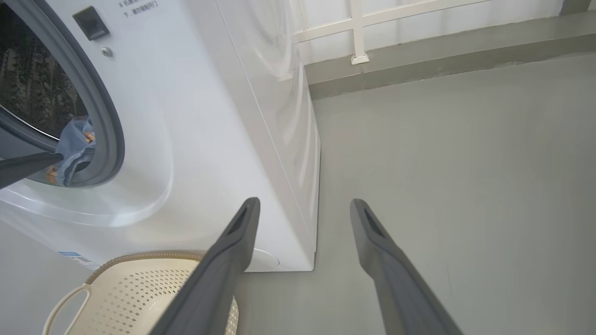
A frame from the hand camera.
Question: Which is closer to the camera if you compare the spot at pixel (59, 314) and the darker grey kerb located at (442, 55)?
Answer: The spot at pixel (59, 314)

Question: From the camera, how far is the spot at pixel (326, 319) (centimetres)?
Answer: 35.8 centimeters

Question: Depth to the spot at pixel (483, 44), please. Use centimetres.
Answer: 79.0 centimeters

